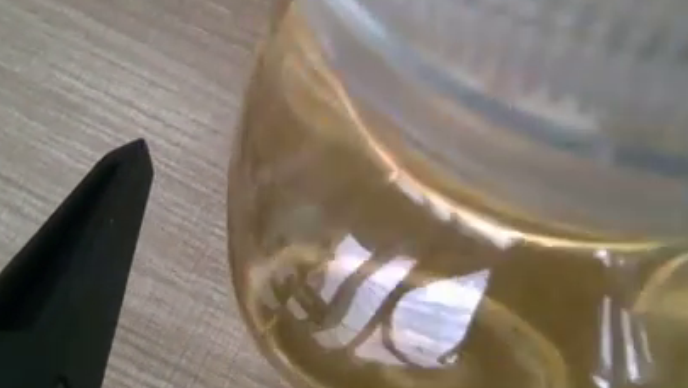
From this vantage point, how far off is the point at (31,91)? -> Approx. 0.200 m.
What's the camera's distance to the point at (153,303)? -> Approx. 0.184 m.
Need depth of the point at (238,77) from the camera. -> Approx. 0.205 m.
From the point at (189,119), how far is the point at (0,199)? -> Approx. 0.072 m.
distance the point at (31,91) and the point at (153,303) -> Approx. 0.093 m.
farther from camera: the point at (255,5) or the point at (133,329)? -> The point at (255,5).
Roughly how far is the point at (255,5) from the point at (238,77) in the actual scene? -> Approx. 0.031 m.
